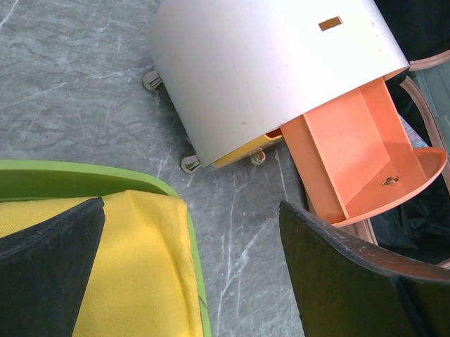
<question>For alignment with the yellow cloth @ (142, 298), is a left correction of the hand required? (yes/no)</question>
<answer>yes</answer>
